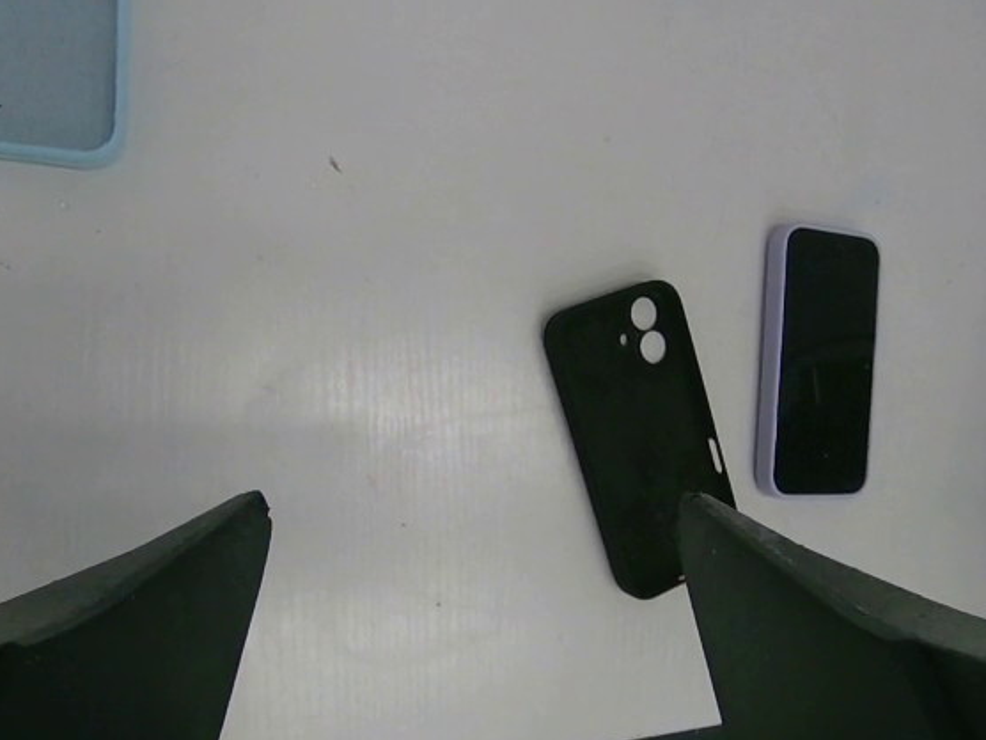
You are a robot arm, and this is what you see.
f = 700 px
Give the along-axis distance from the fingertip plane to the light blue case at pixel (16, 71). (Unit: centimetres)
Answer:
17.2
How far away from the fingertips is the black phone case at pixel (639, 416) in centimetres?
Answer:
21.1
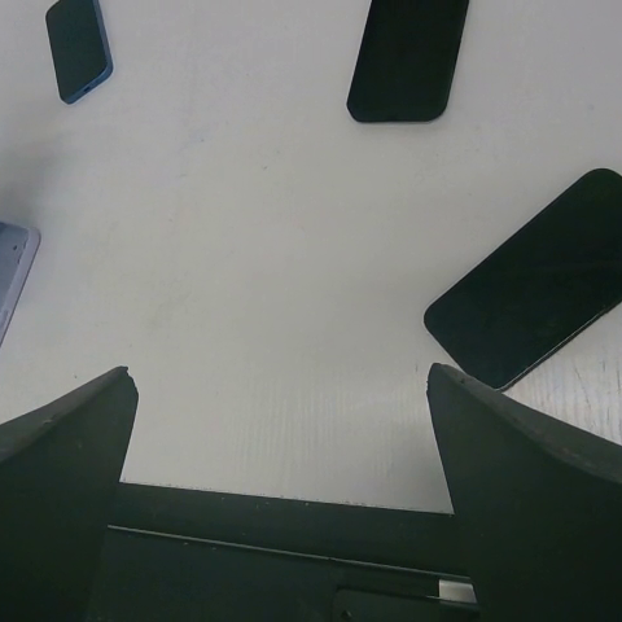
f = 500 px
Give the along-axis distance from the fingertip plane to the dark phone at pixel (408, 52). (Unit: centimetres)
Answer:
32.1
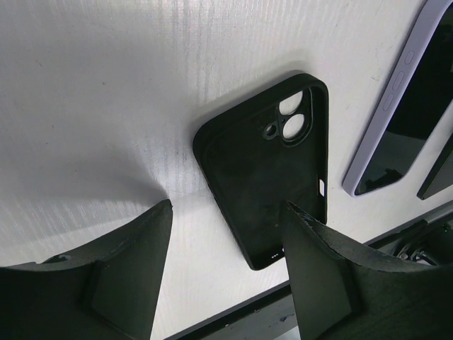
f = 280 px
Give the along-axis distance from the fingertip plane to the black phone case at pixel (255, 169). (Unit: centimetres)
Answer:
2.2
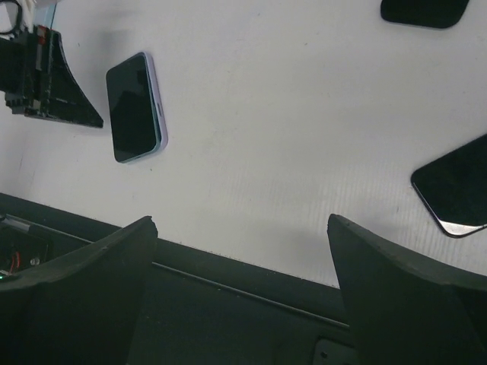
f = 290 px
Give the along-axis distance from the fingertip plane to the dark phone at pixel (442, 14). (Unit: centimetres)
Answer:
22.8
